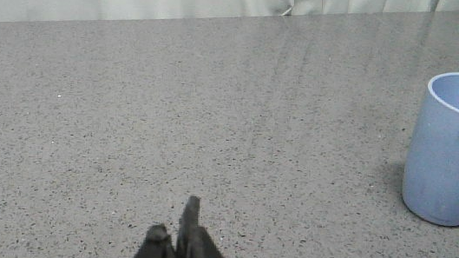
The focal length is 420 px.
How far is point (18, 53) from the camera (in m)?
0.628
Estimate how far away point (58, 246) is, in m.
0.328
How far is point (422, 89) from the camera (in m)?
0.549
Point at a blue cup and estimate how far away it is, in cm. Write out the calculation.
Location: (434, 149)
Endpoints: (430, 79), (430, 221)
Apparent size = 221 - 79 = 142 px
True size: about 11.4 cm
Distance = focal length * true size / apparent size = 420 * 11.4 / 142 = 33.7 cm
